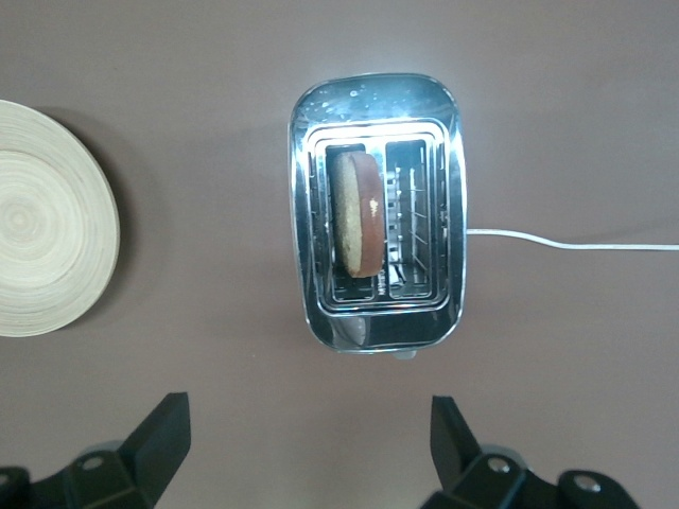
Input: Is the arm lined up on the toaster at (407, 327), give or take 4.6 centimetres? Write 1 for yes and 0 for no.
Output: 0
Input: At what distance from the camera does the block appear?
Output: I can't tell, because I don't see any block.
